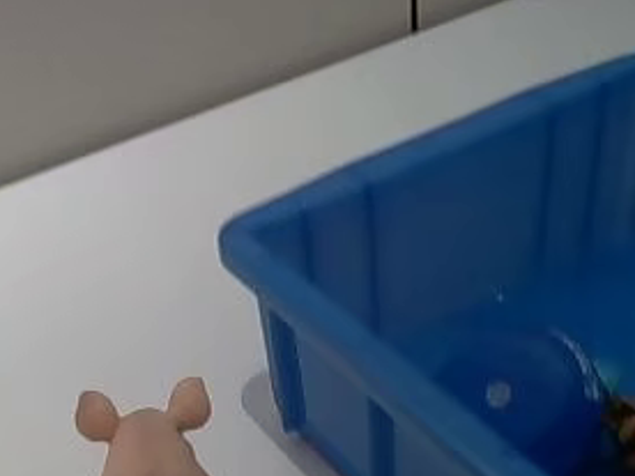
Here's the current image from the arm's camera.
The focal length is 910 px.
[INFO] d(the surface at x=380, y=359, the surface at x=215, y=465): 9 cm
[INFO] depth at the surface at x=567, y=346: 25 cm
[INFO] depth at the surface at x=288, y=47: 53 cm
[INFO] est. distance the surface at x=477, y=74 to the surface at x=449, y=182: 22 cm
